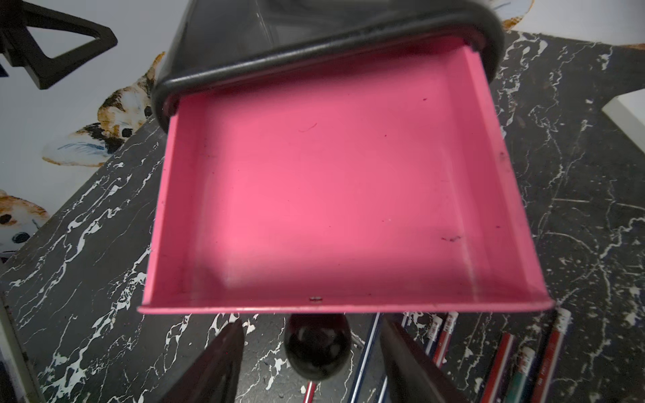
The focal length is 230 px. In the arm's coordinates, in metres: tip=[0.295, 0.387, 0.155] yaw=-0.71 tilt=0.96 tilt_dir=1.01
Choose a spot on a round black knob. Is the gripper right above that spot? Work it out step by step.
Round black knob: at (316, 334)
Where the gripper would land: (314, 333)
Offset right in the image ≈ 0.001 m
Offset up in the image ≈ 0.000 m
Image right, in the arm's axes = (cos(yaw), sin(yaw)) = (cos(-0.71), sin(-0.71)) = (0.758, -0.652)
Image up, in the arm's axes = (-sin(yaw), cos(yaw)) = (0.652, 0.758)
Move = offset right × image right + offset up × image up = 0.001 × (0.758, -0.652) + 0.000 × (0.652, 0.758) = (0.001, -0.001) m
New position = tip + move = (0.295, 0.387) + (0.001, -0.001) = (0.296, 0.386) m
Length of the move = √(0.001² + (-0.001)²) = 0.001 m
Lined up (within 0.02 m)? 0.001 < 0.02, so yes
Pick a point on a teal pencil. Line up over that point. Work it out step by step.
Teal pencil: at (516, 388)
Where the gripper would land: (314, 333)
Offset right in the image ≈ 0.131 m
Offset up in the image ≈ -0.033 m
Image right, in the arm's axes = (cos(yaw), sin(yaw)) = (cos(-0.71), sin(-0.71)) = (0.758, -0.652)
Image up, in the arm's axes = (-sin(yaw), cos(yaw)) = (0.652, 0.758)
Move = offset right × image right + offset up × image up = 0.131 × (0.758, -0.652) + (-0.033) × (0.652, 0.758) = (0.078, -0.110) m
New position = tip + move = (0.295, 0.387) + (0.078, -0.110) = (0.373, 0.277) m
Length of the move = √(0.078² + (-0.110)²) = 0.135 m
Lined up before moving (within 0.02 m)? 0.135 ≥ 0.02, so no
